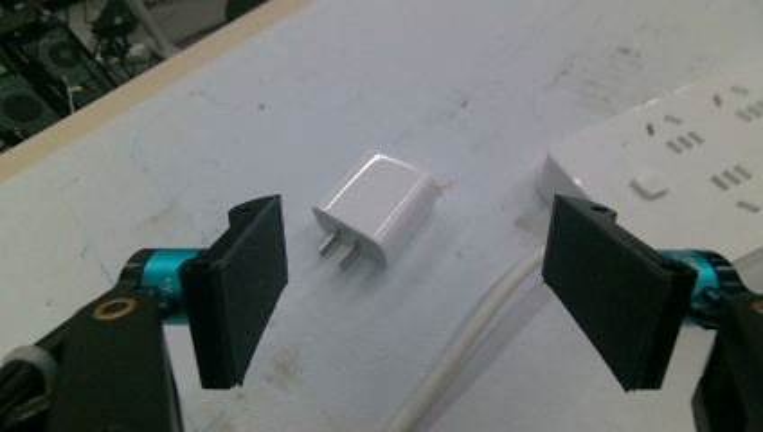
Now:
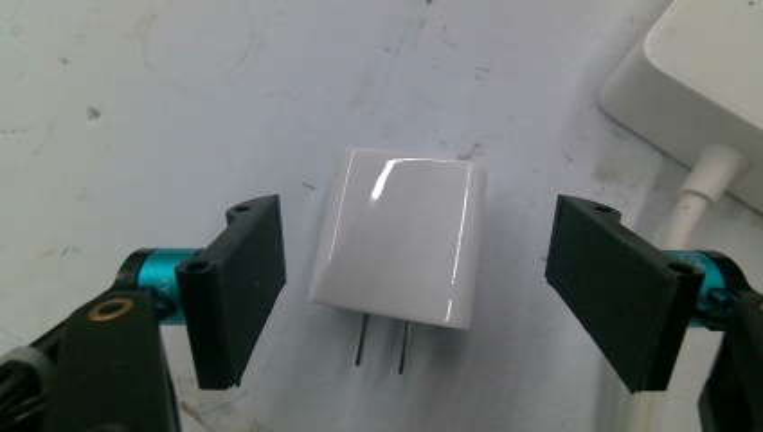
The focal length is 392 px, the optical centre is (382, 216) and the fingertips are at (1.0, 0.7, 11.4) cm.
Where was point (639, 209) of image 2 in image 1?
[530, 249]
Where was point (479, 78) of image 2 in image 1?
[471, 150]
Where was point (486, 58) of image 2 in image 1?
[481, 142]
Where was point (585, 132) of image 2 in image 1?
[521, 197]
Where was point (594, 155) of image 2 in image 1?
[520, 211]
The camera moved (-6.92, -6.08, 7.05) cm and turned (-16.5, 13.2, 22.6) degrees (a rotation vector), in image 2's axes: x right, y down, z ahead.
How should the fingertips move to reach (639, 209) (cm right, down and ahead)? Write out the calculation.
Same point in image 1: (530, 249)
Lens distortion: small
Corrected for the turn = (530, 249) rotated by (16.5, -13.2, -22.6) degrees = (418, 97)
Disparity in x = 418 - 639 = -221 px
Pixels from centre = 418 - 382 = 36 px
Depth = (focal length · move right - pixels from centre · move ahead) / disparity = (392 · (-6.92) - 36 · 7.05) / (-221) = (-2712.64 - 253.8) / (-221) = -2966.44 / (-221) = 13.4 cm
Right of the camera = (x - centre x) · depth / focal length = (639 - 382) · 13.4 / 392 = 8.8 cm
Down from the camera = (y - centre y) · depth / focal length = (209 - 216) · 13.4 / 392 = -0.2 cm
From the fingertips = (right, down, depth) - fingertips = (8.8, -0.2, 13.4) - (1.0, 0.7, 11.4) = (7.8, -0.9, 2.0) cm
Between the fingers? no
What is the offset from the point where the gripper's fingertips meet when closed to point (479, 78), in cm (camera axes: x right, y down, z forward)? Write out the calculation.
Same point in image 1: (471, 150)
Lens distortion: small
Corrected for the turn = (471, 150) rotated by (16.5, -13.2, -22.6) degrees = (327, 15)
Disparity in x = 327 - 479 = -152 px
Pixels from centre = 327 - 382 = -55 px
Depth = (focal length · move right - pixels from centre · move ahead) / disparity = (392 · (-6.92) - (-55) · 7.05) / (-152) = (-2712.64 - (-387.75)) / (-152) = -2324.89 / (-152) = 15.3 cm
Right of the camera = (x - centre x) · depth / focal length = (479 - 382) · 15.3 / 392 = 3.8 cm
Down from the camera = (y - centre y) · depth / focal length = (78 - 216) · 15.3 / 392 = -5.4 cm
From the fingertips = (right, down, depth) - fingertips = (3.8, -5.4, 15.3) - (1.0, 0.7, 11.4) = (2.8, -6.1, 3.9) cm
Between the fingers? no
